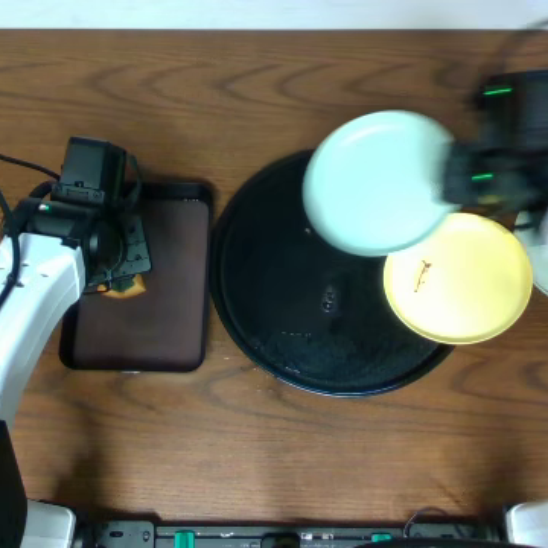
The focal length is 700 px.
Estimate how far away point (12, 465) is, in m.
0.455
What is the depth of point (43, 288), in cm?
52.9
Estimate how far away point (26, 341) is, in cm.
50.3
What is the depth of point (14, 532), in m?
0.476
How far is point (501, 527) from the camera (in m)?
0.699
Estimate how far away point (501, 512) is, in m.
0.697
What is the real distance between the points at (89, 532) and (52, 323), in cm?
27.3
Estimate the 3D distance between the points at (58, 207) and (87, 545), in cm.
35.2
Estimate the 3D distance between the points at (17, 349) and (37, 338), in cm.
3.4
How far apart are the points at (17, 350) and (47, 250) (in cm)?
9.9
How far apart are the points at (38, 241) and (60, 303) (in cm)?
5.4
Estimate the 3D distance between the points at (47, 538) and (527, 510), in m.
0.444
